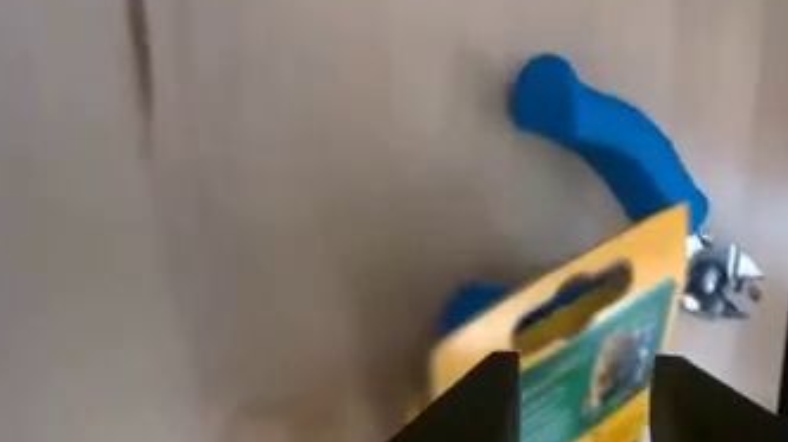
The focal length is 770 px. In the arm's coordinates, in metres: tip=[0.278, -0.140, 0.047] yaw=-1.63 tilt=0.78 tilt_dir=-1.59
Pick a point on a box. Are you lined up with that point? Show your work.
Box: at (587, 414)
Going straight down, the gripper lands at: (343, 280)
Gap right in the image: about 0.039 m
Gap up in the image: about -0.033 m
Image right, in the arm's axes = (cos(yaw), sin(yaw)) = (cos(-1.63), sin(-1.63)) = (-0.059, -0.998)
Image up, in the arm's axes = (-sin(yaw), cos(yaw)) = (0.998, -0.059)
Move = gap right * image right + gap up * image up = 0.039 * (-0.059, -0.998) + (-0.033) * (0.998, -0.059) = (-0.035, -0.037) m
New position = tip + move = (0.278, -0.140) + (-0.035, -0.037) = (0.243, -0.177) m
Length of the move = sqrt((-0.035)^2 + (-0.037)^2) = 0.051 m
Lined up (within 0.02 m)? 0.051 >= 0.02, so no
